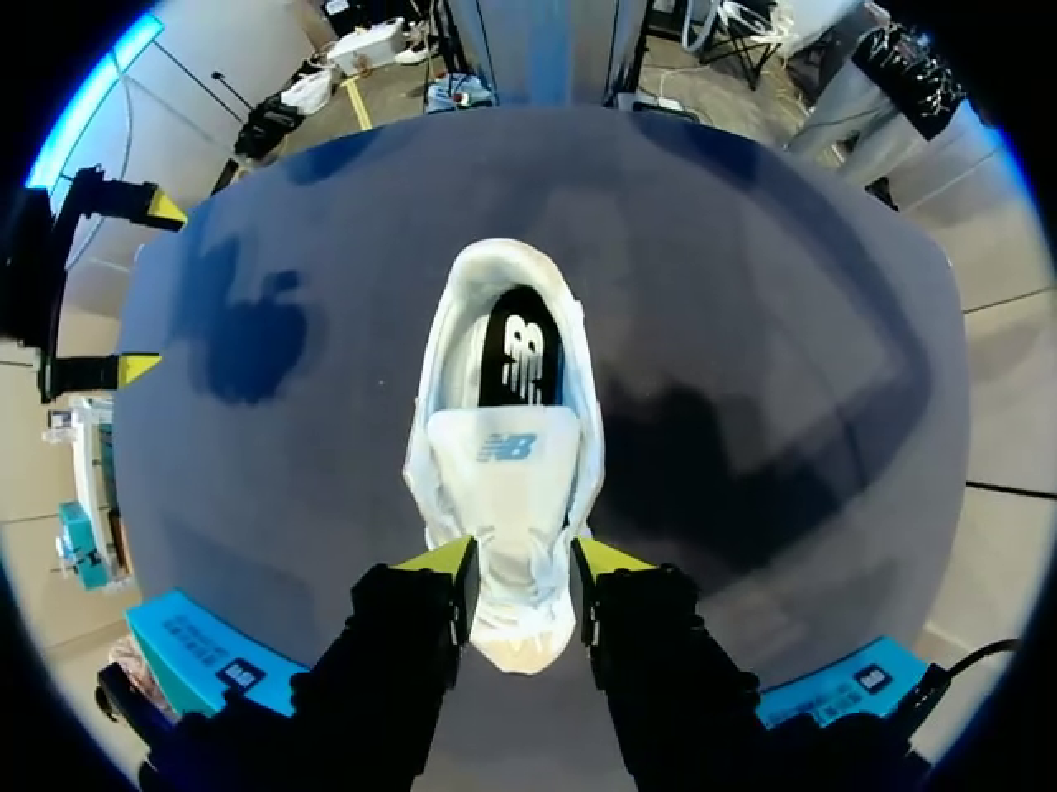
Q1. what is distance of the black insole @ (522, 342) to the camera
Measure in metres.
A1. About 0.218 metres.

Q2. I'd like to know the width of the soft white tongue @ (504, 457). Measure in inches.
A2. The soft white tongue @ (504, 457): about 2.3 inches.

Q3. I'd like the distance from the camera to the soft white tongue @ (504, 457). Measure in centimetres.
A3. Roughly 16.9 centimetres from the viewpoint.

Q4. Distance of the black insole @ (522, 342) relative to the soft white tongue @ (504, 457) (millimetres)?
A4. 82 millimetres

